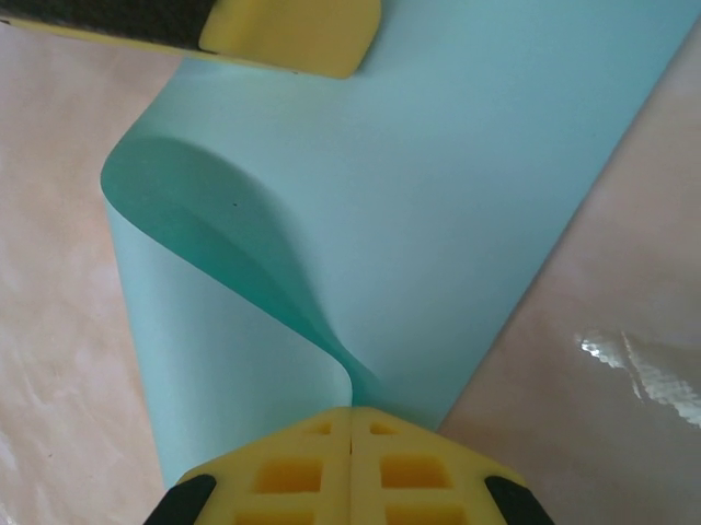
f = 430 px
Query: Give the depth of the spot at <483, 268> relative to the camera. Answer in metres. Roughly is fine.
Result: 0.09 m
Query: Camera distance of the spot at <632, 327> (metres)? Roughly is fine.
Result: 0.08 m
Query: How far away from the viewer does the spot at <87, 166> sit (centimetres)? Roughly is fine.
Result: 12 cm
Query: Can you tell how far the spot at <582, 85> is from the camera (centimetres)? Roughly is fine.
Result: 8 cm
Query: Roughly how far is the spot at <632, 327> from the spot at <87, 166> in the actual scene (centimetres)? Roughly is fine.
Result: 14 cm
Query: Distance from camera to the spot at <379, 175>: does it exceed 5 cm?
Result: yes
